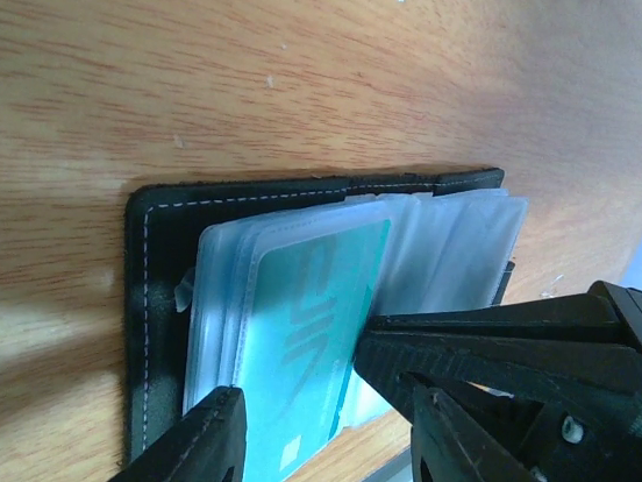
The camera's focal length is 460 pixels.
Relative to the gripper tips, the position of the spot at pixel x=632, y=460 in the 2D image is lower.
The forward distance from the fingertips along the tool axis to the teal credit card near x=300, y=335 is 26 mm.
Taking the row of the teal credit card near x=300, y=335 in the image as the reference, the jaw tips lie below it.
